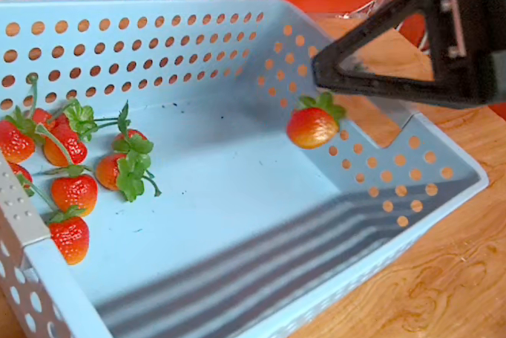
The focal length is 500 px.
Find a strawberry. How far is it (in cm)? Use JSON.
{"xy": [314, 124], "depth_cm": 35.4}
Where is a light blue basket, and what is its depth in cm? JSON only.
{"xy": [220, 263], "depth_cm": 30.7}
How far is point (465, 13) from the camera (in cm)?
23.0
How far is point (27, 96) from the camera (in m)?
0.30
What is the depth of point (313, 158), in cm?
41.1
